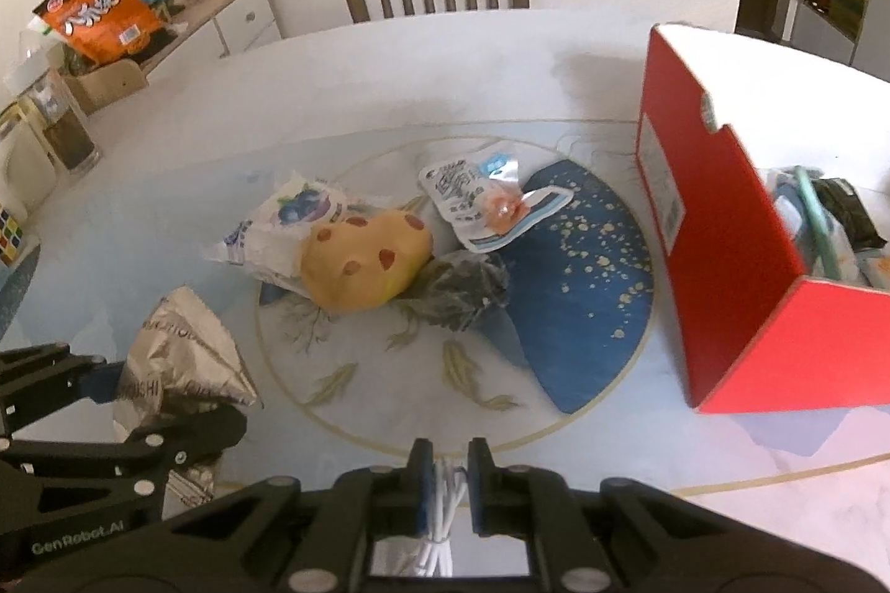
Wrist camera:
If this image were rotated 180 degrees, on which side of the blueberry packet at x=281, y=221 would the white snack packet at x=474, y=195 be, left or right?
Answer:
Left
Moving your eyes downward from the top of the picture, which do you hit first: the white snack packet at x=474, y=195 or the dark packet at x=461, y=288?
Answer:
The white snack packet
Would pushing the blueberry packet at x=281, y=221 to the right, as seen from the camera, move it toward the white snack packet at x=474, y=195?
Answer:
Yes
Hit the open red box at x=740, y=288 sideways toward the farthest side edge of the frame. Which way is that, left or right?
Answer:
Left
